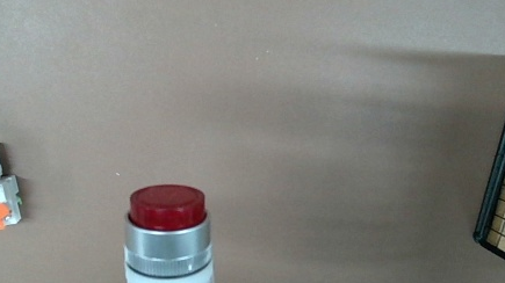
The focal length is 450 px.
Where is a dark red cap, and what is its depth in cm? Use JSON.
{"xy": [159, 207], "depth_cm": 13.1}
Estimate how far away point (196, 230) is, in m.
0.13
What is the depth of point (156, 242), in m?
0.13
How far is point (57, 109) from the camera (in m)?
0.34
